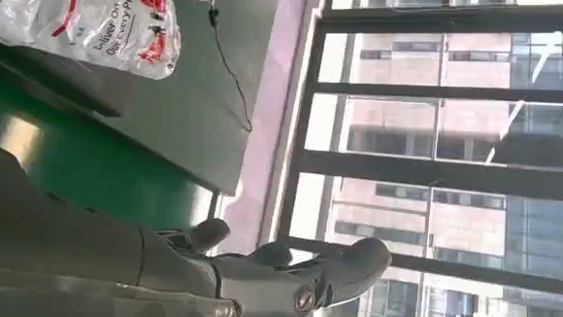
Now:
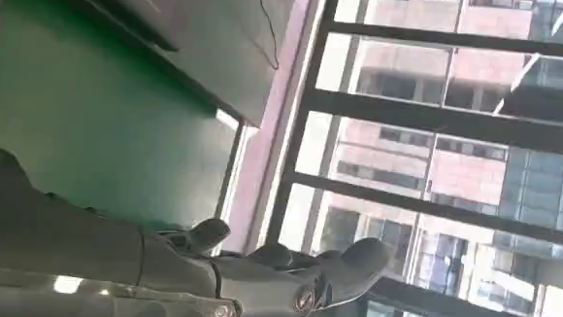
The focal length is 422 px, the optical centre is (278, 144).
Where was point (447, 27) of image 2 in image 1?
[430, 82]
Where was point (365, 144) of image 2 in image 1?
[361, 202]
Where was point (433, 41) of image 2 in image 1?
[418, 95]
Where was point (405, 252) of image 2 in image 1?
[413, 313]
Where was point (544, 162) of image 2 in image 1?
[543, 209]
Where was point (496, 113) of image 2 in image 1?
[489, 162]
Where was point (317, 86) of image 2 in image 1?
[307, 146]
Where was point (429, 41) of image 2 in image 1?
[414, 96]
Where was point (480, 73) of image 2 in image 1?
[467, 124]
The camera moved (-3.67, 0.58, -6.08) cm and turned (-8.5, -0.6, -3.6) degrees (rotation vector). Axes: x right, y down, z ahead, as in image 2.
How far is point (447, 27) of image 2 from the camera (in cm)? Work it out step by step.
Same point in image 1: (430, 82)
Lens distortion: small
Without the rotation = (430, 82) rotated by (8.5, 0.6, 3.6) degrees = (446, 26)
Disparity in x = 446 - 447 = -1 px, too small to triangulate
Depth by eye ≈ 323.2 cm
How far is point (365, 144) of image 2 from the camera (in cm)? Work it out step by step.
Same point in image 1: (361, 202)
Lens distortion: small
Without the rotation = (361, 202) rotated by (8.5, 0.6, 3.6) degrees = (363, 144)
Disparity in x = 363 - 365 = -2 px, too small to triangulate
Depth by eye ≈ 324.1 cm
